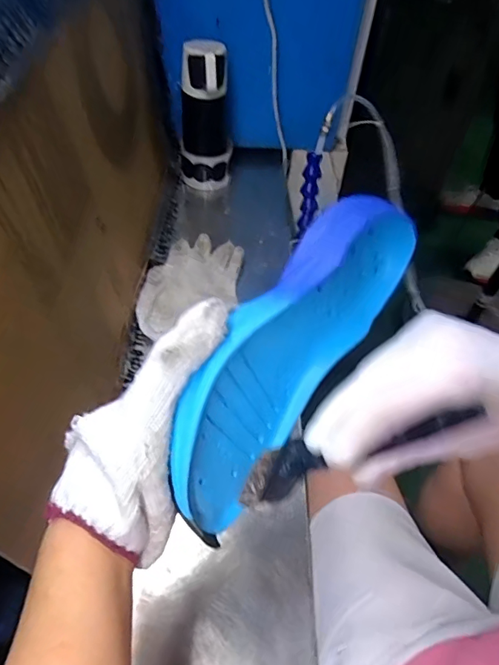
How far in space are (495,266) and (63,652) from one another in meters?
1.863

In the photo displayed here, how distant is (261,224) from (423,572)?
20.38 inches

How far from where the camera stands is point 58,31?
1.199 feet

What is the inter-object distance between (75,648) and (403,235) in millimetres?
292

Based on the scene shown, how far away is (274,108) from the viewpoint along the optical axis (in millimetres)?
790

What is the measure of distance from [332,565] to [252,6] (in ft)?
2.331

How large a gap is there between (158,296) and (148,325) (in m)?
0.044

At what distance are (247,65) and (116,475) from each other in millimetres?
705

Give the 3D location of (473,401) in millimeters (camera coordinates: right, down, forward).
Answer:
(104, 32, 218)

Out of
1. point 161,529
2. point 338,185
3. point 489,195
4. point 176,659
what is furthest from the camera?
point 489,195

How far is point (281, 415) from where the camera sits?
30.8 cm

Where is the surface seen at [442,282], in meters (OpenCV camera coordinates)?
(0.714, -0.184, 1.739)

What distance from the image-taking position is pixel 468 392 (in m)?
0.218

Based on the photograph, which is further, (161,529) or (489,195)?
(489,195)

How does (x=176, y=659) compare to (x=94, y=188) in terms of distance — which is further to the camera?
(x=94, y=188)

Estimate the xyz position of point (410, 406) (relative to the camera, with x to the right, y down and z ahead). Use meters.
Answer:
(0.076, 0.035, 0.222)

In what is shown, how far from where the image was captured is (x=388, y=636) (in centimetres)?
35.8

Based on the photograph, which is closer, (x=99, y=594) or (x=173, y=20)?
(x=99, y=594)

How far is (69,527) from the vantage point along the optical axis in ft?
0.736

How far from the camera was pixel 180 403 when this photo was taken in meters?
0.242

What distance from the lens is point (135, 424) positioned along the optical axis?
9.13 inches

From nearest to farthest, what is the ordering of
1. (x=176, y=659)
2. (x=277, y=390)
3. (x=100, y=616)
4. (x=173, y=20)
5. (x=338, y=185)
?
(x=100, y=616) → (x=277, y=390) → (x=176, y=659) → (x=173, y=20) → (x=338, y=185)

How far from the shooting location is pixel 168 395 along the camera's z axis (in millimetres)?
237
